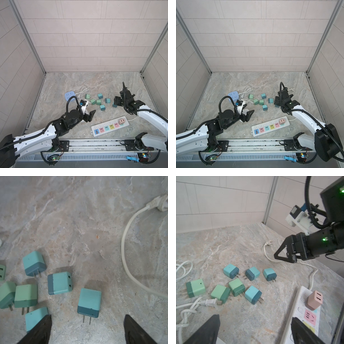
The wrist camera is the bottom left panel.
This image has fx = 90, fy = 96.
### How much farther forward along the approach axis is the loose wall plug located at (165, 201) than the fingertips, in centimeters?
15.5 centimetres

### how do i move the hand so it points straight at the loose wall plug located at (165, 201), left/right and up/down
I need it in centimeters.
Right 15.9 centimetres; up 11.1 centimetres

